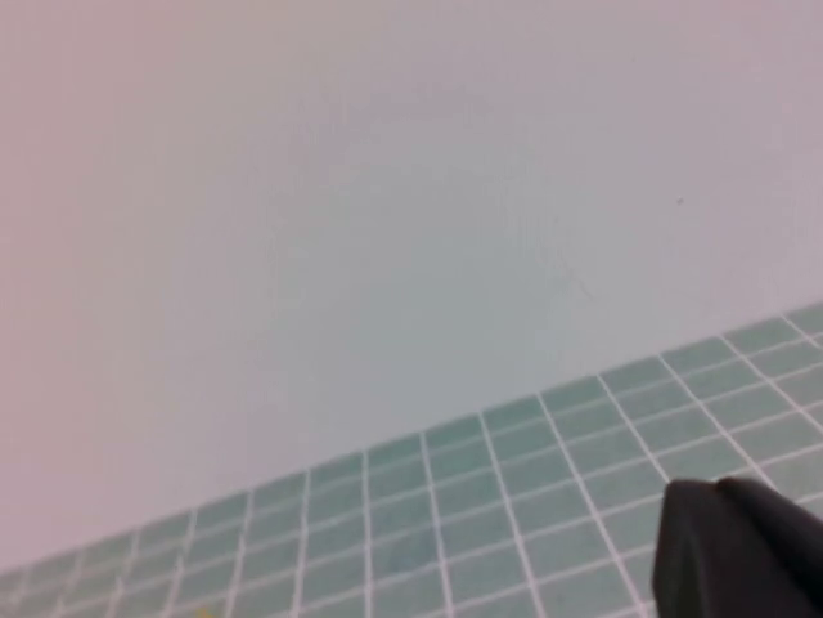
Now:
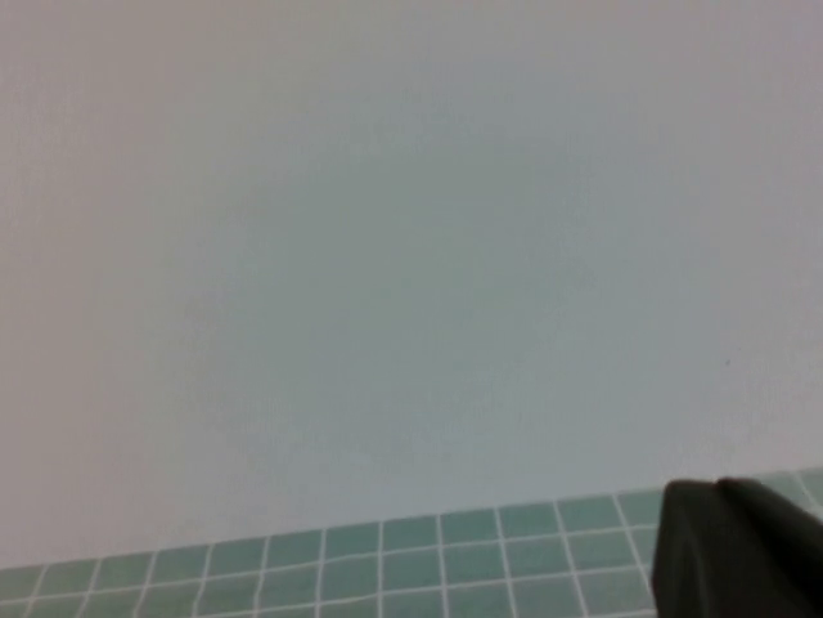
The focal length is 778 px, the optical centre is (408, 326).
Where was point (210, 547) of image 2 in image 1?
[250, 492]
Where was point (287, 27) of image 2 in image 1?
out of view
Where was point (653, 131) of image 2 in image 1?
out of view
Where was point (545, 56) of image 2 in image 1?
out of view
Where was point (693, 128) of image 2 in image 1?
out of view
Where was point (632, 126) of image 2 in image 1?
out of view
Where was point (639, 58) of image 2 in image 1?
out of view
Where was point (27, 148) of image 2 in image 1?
out of view
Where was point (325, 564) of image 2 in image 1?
[368, 477]
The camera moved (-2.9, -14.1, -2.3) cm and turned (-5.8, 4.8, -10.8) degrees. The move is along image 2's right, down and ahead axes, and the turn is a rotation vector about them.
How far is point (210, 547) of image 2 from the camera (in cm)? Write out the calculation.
Match in image 1: (250, 492)
Lens distortion: small
With the camera's turn undone = (250, 492) rotated by (5.8, -4.8, 10.8) degrees = (163, 376)
Shift in y = 376 - 547 = -171 px
Pixels from centre = 376 - 326 = 50 px
Depth = (focal length × move down - pixels from centre × move ahead) / shift = (778 × (-14.1) - 50 × (-2.3)) / (-171) = (-10969.8 - (-115)) / (-171) = -10854.8 / (-171) = 63.5 cm
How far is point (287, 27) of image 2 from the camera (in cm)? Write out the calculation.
Match in image 1: out of view, so can't triangulate
Depth ≈ 45.5 cm
